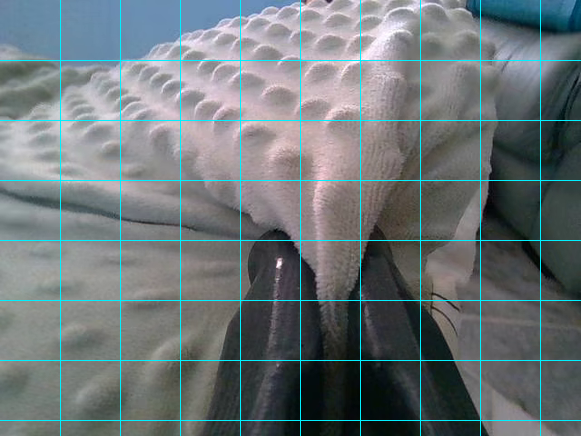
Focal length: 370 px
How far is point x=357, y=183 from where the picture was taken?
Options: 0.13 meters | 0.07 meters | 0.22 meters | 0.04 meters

0.07 meters

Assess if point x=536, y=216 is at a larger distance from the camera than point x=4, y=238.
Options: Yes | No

Yes

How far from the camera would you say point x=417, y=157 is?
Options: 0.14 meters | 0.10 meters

0.10 meters

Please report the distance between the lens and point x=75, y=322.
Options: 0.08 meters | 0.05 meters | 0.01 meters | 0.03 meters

0.08 meters

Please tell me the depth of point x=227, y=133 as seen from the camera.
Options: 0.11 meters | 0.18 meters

0.11 meters

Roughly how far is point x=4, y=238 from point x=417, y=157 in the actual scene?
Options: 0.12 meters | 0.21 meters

0.12 meters

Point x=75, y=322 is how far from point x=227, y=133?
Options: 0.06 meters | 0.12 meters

0.06 meters

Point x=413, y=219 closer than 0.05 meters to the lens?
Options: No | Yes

No

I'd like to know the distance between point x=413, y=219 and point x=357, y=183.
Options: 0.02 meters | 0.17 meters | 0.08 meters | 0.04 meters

0.04 meters

